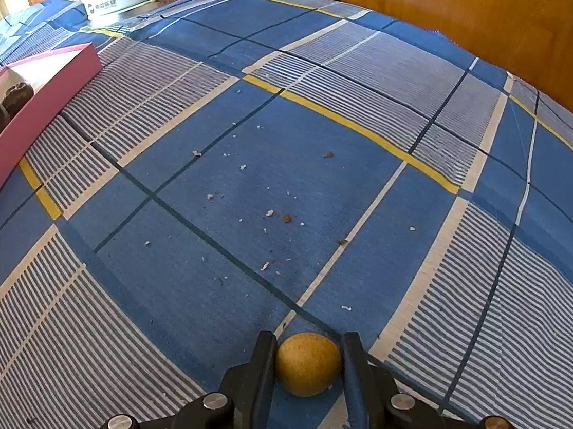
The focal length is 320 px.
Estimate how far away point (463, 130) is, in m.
0.19
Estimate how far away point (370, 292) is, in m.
0.14
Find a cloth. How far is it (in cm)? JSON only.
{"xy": [510, 270], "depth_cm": 14.6}
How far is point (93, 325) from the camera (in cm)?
11.6
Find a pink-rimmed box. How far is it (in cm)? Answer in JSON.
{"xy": [67, 73], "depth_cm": 16.3}
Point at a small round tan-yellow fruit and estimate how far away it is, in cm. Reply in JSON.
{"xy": [307, 361], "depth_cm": 10.4}
